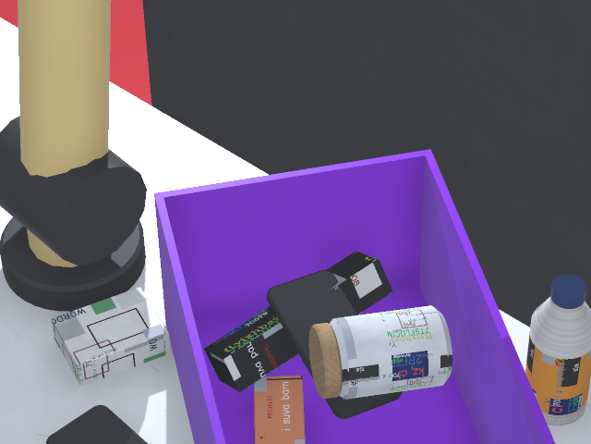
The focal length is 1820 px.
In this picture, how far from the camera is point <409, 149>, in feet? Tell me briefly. 7.6 ft or so.
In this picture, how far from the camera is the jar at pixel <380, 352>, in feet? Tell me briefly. 5.1 ft or so.
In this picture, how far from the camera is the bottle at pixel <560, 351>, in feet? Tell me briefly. 5.2 ft or so.
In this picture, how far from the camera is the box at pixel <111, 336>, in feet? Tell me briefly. 5.6 ft or so.
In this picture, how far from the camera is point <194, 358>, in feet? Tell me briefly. 4.9 ft or so.
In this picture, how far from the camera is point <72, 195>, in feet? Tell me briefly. 5.5 ft or so.
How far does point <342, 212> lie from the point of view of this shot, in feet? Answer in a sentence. It's about 5.6 ft away.
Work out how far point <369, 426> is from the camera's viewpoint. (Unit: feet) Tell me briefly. 5.4 ft from the camera.
